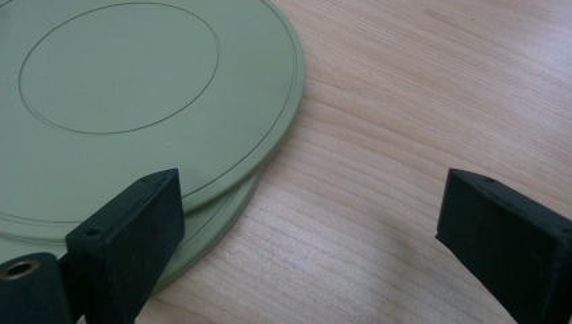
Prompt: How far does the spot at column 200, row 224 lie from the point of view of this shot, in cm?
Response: 9.6 centimeters

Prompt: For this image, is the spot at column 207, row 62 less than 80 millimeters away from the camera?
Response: Nope

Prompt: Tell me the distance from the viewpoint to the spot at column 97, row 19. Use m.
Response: 0.135 meters

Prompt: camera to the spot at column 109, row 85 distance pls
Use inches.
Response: 4.4 inches

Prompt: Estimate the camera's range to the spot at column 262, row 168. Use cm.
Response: 12.1 centimeters

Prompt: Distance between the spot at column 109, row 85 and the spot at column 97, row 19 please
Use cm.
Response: 4.8 centimeters

